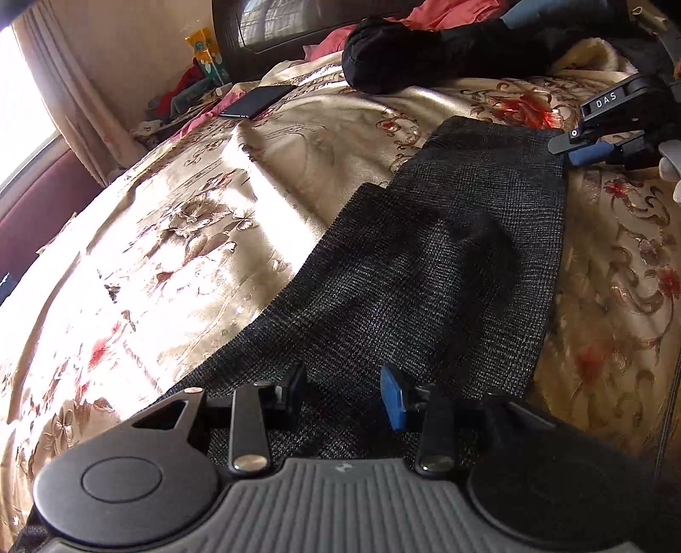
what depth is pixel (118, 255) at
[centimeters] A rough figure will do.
Around 37 centimeters.
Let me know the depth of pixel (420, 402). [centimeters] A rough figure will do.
Around 10 centimeters.
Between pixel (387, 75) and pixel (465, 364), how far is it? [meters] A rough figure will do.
Around 0.46 meters.
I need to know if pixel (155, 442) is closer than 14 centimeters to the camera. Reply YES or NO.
YES.
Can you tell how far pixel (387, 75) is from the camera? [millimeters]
Around 407 millimeters.
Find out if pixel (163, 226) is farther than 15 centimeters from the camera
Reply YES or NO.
YES.
